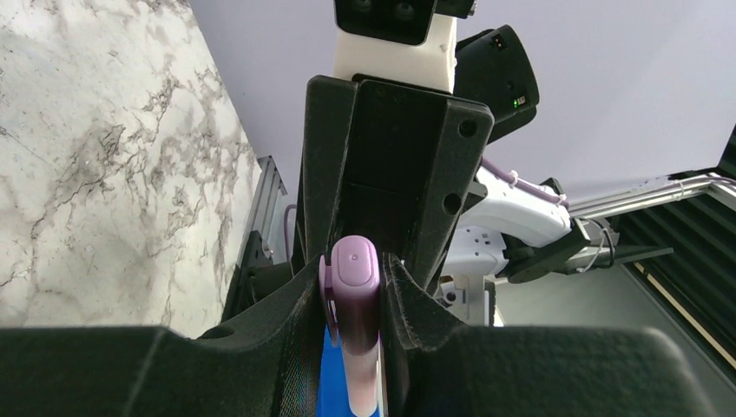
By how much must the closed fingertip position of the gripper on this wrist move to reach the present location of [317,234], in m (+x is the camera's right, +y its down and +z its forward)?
(-0.016, -0.009, 0.012)

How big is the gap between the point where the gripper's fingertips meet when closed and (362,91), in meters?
0.071

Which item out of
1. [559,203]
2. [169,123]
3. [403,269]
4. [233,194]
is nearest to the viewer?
[403,269]

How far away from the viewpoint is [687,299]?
2532 millimetres

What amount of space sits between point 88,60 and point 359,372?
1.039 ft

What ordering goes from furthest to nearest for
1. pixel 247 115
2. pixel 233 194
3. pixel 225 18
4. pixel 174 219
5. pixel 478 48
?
pixel 247 115, pixel 225 18, pixel 233 194, pixel 174 219, pixel 478 48

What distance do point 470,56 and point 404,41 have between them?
9.5 cm

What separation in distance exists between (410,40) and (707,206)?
279.5 cm

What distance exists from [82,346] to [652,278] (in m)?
3.516

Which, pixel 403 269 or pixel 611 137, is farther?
pixel 611 137

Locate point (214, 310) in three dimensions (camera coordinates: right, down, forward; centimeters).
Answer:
(-16.4, 10.2, 39.3)

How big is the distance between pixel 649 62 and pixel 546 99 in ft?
0.616

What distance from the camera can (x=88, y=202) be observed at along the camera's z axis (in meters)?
0.257

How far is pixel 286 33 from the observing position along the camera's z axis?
1.940ft

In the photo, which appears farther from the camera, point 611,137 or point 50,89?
point 611,137

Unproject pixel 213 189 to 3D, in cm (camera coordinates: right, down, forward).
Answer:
(-19.3, -2.9, 45.7)

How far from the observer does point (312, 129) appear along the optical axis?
159mm

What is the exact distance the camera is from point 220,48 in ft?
1.934

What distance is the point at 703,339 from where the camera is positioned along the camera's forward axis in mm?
2334

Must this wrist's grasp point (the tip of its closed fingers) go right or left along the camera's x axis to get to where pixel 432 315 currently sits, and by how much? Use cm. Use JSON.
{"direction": "right", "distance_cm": 2.1}

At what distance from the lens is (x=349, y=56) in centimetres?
16.2

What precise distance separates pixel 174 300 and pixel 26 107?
17.6 centimetres

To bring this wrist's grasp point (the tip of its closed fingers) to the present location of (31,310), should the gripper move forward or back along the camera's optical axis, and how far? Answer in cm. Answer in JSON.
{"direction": "forward", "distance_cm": 5.1}

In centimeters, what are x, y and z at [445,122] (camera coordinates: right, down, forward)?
(3.1, -3.8, 15.8)

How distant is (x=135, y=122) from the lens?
331 mm

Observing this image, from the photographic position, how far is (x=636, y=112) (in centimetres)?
73.0

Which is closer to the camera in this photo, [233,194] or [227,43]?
[233,194]
